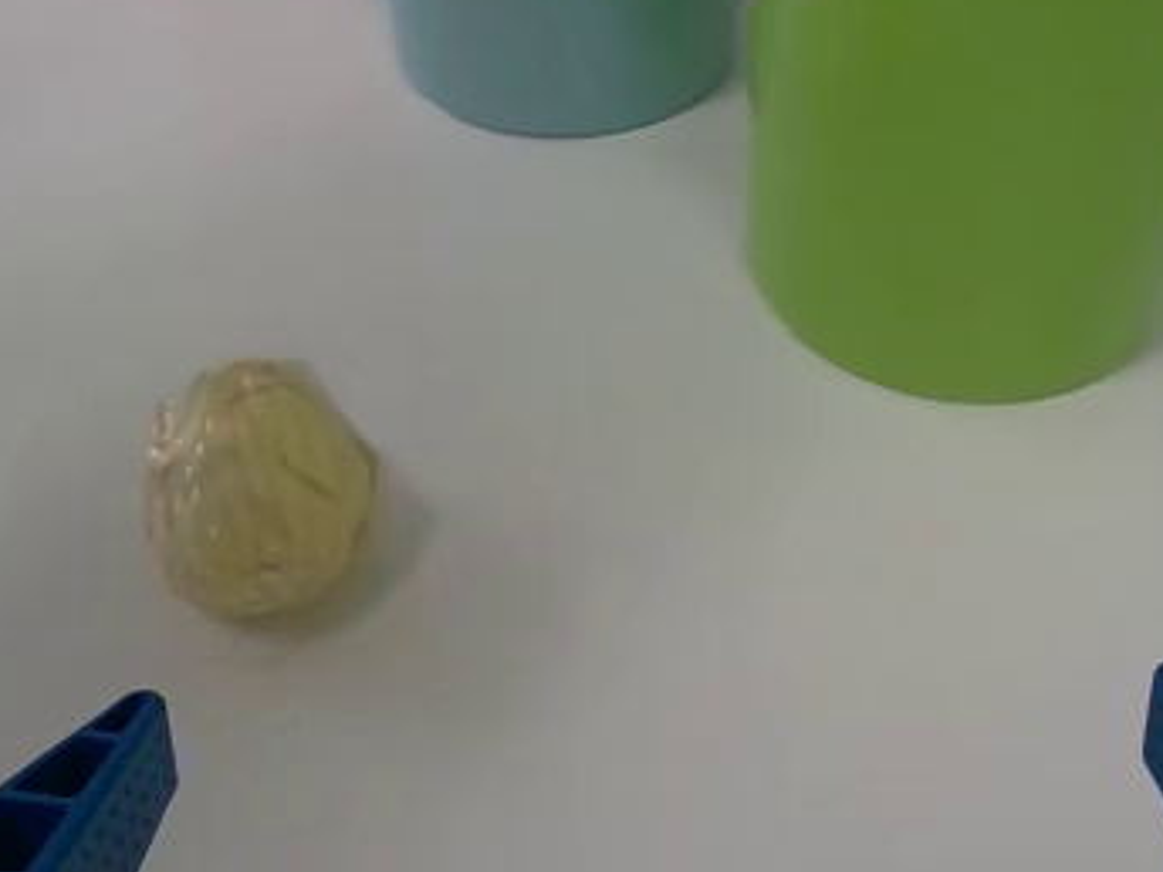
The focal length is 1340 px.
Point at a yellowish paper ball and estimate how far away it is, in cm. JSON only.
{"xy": [245, 485], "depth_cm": 34.5}
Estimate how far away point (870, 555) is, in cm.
39.7
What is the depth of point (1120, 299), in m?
0.417
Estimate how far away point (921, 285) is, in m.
0.408
